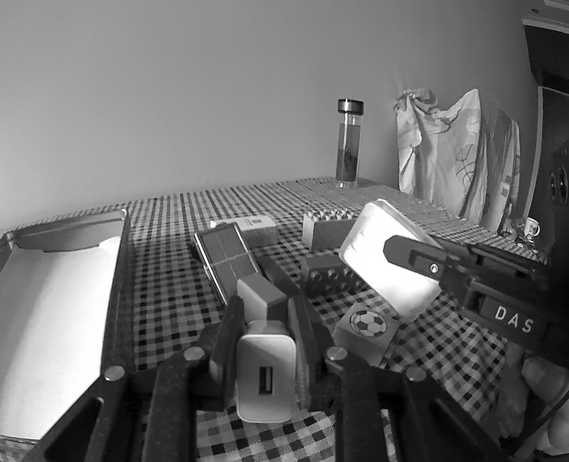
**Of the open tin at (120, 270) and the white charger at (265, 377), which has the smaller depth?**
The nearer one is the white charger.

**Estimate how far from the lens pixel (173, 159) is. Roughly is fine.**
Its depth is about 49 centimetres.

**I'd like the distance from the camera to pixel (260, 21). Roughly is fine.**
Roughly 45 centimetres.

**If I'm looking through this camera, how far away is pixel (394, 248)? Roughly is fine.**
The camera is 15 centimetres from pixel (394, 248).

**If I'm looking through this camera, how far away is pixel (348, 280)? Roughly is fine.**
Estimated at 24 centimetres.

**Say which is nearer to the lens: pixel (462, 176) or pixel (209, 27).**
Pixel (209, 27), by the look of it.

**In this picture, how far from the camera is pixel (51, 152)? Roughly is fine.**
Roughly 35 centimetres from the viewpoint.

